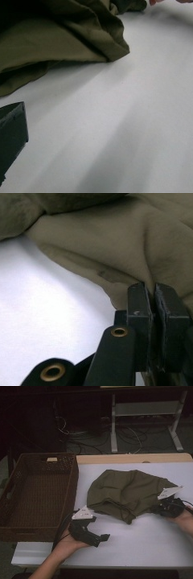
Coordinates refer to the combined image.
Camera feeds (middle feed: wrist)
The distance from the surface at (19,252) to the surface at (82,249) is 52 millimetres.
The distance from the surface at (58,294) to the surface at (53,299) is 4 millimetres.
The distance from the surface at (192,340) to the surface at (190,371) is 14 millimetres.
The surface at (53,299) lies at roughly 129 millimetres from the camera.
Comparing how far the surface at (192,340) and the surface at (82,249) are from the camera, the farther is the surface at (82,249).
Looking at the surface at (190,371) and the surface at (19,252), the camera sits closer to the surface at (190,371).
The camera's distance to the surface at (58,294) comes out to 130 millimetres.
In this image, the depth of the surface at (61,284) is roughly 132 millimetres.
